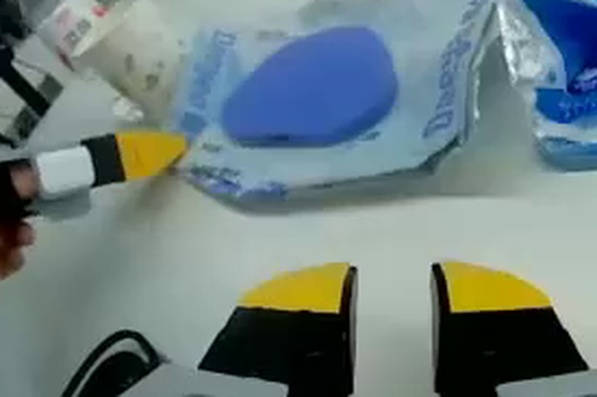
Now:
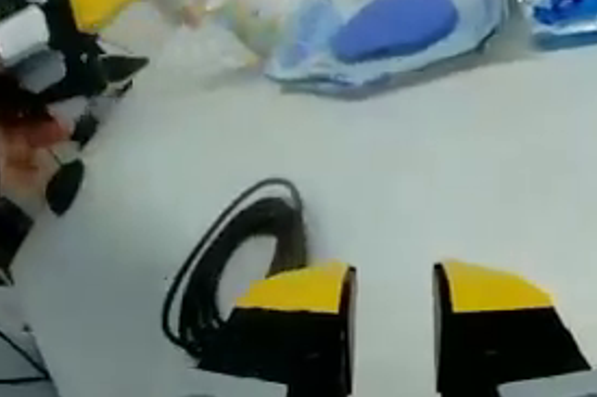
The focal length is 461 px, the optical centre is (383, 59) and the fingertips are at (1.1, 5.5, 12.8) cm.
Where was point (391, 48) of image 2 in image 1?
[297, 138]
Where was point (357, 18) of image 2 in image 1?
[259, 74]
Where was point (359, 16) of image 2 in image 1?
[262, 71]
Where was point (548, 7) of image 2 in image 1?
[560, 87]
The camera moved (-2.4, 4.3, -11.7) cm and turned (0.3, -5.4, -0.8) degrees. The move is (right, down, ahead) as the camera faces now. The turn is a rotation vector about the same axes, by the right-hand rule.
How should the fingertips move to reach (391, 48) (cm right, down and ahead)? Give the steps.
Match in image 1: (297, 138)
Lens distortion: small
With the camera's turn undone = (297, 138) rotated by (-0.3, 5.4, 0.8) degrees = (340, 139)
Shift in y = 139 - 48 = 91 px
Pixels from centre = 139 - 59 = 80 px
Depth = (focal length * move down - pixels from centre * move ahead) / shift = (461 * 4.3 - 80 * (-11.7)) / 91 = (1982.3 - (-936)) / 91 = 2918.3 / 91 = 32.1 cm
Right of the camera = (x - centre x) * depth / focal length = (391 - 383) * 32.1 / 461 = 0.6 cm
Down from the camera = (y - centre y) * depth / focal length = (48 - 59) * 32.1 / 461 = -0.8 cm
From the fingertips = (right, down, depth) - fingertips = (0.6, -0.8, 32.1) - (1.1, 5.5, 12.8) = (-0.5, -6.3, 19.3) cm
Would closing now pinch that exact spot? no
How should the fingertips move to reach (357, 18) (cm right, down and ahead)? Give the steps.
Match in image 1: (259, 74)
Lens distortion: small
With the camera's turn undone = (259, 74) rotated by (-0.3, 5.4, 0.8) degrees = (304, 75)
Shift in y = 75 - 18 = 57 px
Pixels from centre = 75 - 59 = 16 px
Depth = (focal length * move down - pixels from centre * move ahead) / shift = (461 * 4.3 - 16 * (-11.7)) / 57 = (1982.3 - (-187.2)) / 57 = 2169.5 / 57 = 38.1 cm
Right of the camera = (x - centre x) * depth / focal length = (357 - 383) * 38.1 / 461 = -2.1 cm
Down from the camera = (y - centre y) * depth / focal length = (18 - 59) * 38.1 / 461 = -3.4 cm
From the fingertips = (right, down, depth) - fingertips = (-2.1, -3.4, 38.1) - (1.1, 5.5, 12.8) = (-3.2, -8.9, 25.3) cm
Would closing now pinch that exact spot? no
